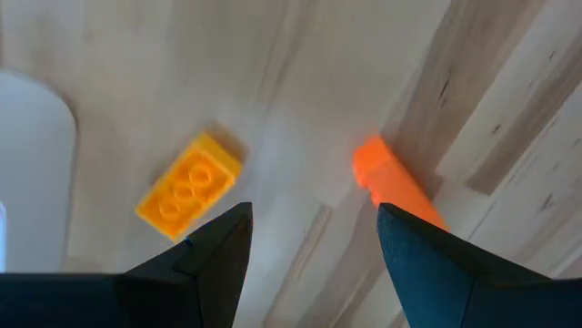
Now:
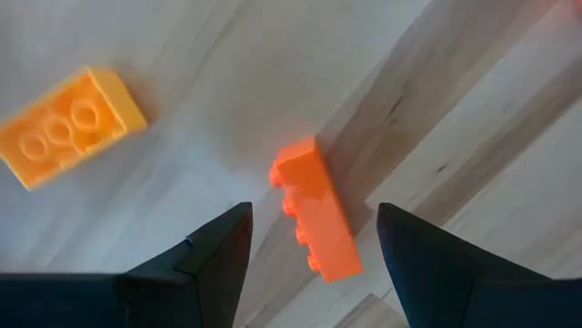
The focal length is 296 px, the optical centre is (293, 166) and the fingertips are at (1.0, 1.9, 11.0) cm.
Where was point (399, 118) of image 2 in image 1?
[448, 99]
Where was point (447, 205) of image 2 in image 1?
[508, 157]
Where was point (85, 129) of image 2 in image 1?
[202, 186]
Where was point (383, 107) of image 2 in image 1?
[434, 91]
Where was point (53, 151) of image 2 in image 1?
[184, 209]
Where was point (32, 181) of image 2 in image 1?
[175, 235]
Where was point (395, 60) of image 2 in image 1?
[436, 49]
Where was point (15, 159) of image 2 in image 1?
[159, 223]
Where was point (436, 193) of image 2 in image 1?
[495, 150]
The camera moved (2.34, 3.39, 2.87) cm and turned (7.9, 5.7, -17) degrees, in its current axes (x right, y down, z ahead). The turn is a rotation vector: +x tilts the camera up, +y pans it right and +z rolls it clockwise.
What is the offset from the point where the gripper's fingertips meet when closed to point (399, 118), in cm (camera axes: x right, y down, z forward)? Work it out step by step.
Same point in image 1: (448, 99)
Lens distortion: small
With the camera's turn undone = (448, 99) rotated by (-7.9, -5.7, 17) degrees = (417, 183)
Shift in y = 183 - 118 = 65 px
Pixels from centre = 183 - 166 = 17 px
Depth = (focal length · move down - pixels from centre · move ahead) / shift = (296 · 3.39 - 17 · 2.87) / 65 = (1003.44 - 48.79) / 65 = 954.65 / 65 = 14.7 cm
Right of the camera = (x - centre x) · depth / focal length = (399 - 293) · 14.7 / 296 = 5.3 cm
Down from the camera = (y - centre y) · depth / focal length = (118 - 166) · 14.7 / 296 = -2.4 cm
From the fingertips = (right, down, depth) - fingertips = (5.3, -2.4, 14.7) - (1.0, 1.9, 11.0) = (4.3, -4.3, 3.7) cm
Between the fingers? no
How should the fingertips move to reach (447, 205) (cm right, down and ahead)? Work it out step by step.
Same point in image 1: (508, 157)
Lens distortion: small
With the camera's turn undone = (508, 157) rotated by (-7.9, -5.7, 17) degrees = (458, 253)
Shift in y = 253 - 205 = 48 px
Pixels from centre = 253 - 166 = 87 px
Depth = (focal length · move down - pixels from centre · move ahead) / shift = (296 · 3.39 - 87 · 2.87) / 48 = (1003.44 - 249.69) / 48 = 753.75 / 48 = 15.7 cm
Right of the camera = (x - centre x) · depth / focal length = (447 - 293) · 15.7 / 296 = 8.2 cm
Down from the camera = (y - centre y) · depth / focal length = (205 - 166) · 15.7 / 296 = 2.1 cm
From the fingertips = (right, down, depth) - fingertips = (8.2, 2.1, 15.7) - (1.0, 1.9, 11.0) = (7.2, 0.2, 4.7) cm
Between the fingers? no
